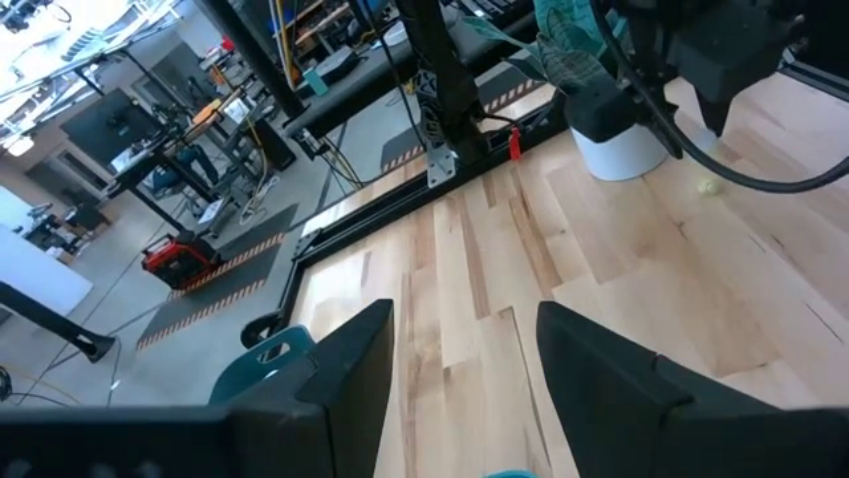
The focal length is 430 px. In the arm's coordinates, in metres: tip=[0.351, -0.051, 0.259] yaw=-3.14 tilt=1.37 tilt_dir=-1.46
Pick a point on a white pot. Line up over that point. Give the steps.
White pot: pixel (624, 158)
Spot straight below the gripper: below the picture
Gap right in the picture ≈ 0.127 m
Gap up in the picture ≈ 0.363 m
Picture right, in the arm's axes = (cos(yaw), sin(yaw)) = (cos(-3.14), sin(-3.14)) = (-1.000, -0.002)
Picture up, in the arm's axes = (-sin(yaw), cos(yaw)) = (0.002, -1.000)
Move = gap right × picture right + gap up × picture up = 0.127 × (-1.000, -0.002) + 0.363 × (0.002, -1.000) = (-0.126, -0.363) m
Target = tip + move = (0.351, -0.051) + (-0.126, -0.363) = (0.225, -0.414) m
Length of the move = √((-0.126)² + (-0.363)²) = 0.384 m
Lined up before the move (within 0.02 m)? 0.384 ≥ 0.02, so no
